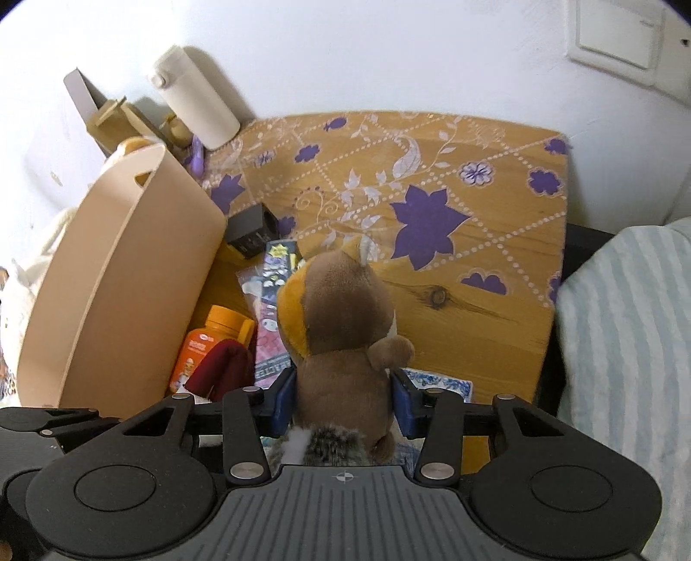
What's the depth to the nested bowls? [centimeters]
not visible

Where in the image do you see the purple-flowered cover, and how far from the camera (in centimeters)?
x=432, y=203, 23.4 cm

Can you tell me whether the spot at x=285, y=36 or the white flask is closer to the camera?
the spot at x=285, y=36

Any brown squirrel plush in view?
yep

